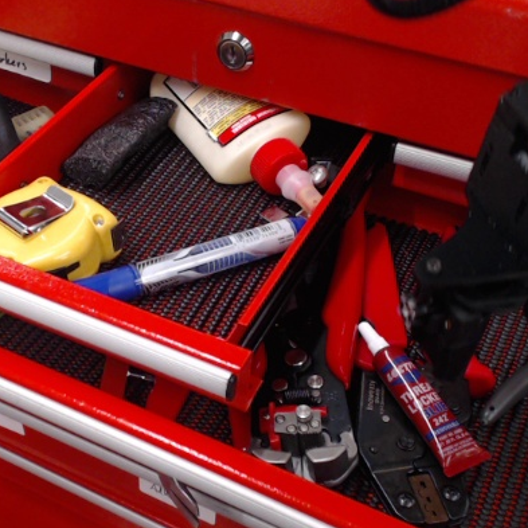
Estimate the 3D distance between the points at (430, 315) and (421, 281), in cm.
1.9
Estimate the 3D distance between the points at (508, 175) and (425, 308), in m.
0.05
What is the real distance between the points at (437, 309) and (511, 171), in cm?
5.3
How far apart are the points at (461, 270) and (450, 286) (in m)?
0.007
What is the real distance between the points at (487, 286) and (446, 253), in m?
0.03
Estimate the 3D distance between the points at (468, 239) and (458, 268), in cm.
1.4
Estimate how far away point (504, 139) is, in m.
0.27
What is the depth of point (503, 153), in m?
0.28
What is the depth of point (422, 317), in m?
0.29
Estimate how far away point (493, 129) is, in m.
0.28
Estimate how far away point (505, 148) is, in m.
0.28
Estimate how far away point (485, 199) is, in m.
0.29
